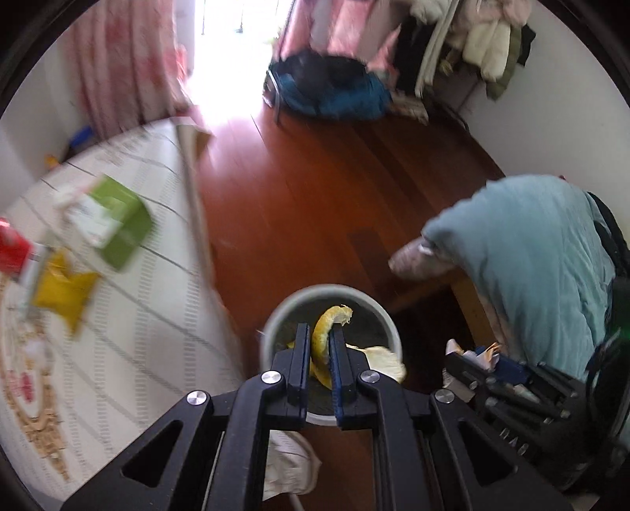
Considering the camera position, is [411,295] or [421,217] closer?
[411,295]

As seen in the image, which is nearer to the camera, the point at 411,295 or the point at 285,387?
the point at 285,387

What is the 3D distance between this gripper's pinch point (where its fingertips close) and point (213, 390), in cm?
13.6

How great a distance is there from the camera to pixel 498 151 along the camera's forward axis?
4.113 ft

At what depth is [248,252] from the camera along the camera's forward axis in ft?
2.356

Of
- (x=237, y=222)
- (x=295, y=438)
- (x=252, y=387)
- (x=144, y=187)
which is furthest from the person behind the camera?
(x=237, y=222)

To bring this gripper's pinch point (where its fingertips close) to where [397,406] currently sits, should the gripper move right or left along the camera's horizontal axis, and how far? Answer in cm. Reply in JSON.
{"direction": "right", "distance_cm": 2.4}

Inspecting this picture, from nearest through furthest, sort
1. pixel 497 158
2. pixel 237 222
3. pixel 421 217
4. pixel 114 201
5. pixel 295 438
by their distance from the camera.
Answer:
1. pixel 114 201
2. pixel 295 438
3. pixel 237 222
4. pixel 421 217
5. pixel 497 158

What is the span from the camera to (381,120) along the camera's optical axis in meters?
1.215

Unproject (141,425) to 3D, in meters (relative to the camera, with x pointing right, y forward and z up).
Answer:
(-0.172, 0.151, -0.155)

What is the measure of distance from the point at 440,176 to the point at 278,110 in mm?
885

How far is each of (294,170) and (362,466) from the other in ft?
3.447

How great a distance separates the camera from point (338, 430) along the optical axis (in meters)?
0.561

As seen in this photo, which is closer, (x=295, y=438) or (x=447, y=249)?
(x=295, y=438)

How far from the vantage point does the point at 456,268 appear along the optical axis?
419mm

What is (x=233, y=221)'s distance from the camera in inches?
29.44

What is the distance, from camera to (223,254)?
0.696 meters

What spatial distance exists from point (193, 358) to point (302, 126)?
44.38 inches

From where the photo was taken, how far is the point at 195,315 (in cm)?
21.3

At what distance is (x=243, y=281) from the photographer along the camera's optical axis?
679 mm

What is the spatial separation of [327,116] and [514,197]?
1002 mm

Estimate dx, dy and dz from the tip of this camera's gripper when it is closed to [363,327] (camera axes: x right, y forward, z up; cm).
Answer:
(9.6, 35.9, -9.0)

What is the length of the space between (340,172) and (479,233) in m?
0.751

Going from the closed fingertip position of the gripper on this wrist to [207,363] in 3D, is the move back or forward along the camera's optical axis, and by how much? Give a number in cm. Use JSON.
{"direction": "forward", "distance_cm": 6.6}

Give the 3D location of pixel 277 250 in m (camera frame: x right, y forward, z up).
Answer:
(-0.126, 0.742, 0.054)

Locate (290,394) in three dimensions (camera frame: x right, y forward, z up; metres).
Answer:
(-0.009, 0.073, -0.042)

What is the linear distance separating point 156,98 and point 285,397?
138.2 cm
